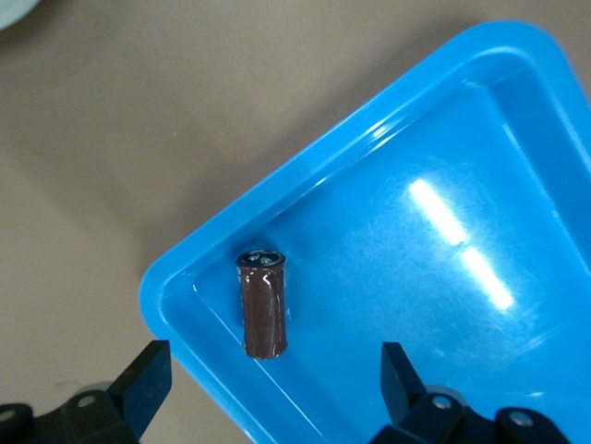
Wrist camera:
Prompt: how wide the brown cylindrical capacitor is?
Response: 2.5 centimetres

Prompt: Please tell me how long the brown cylindrical capacitor is.
Response: 6.6 centimetres

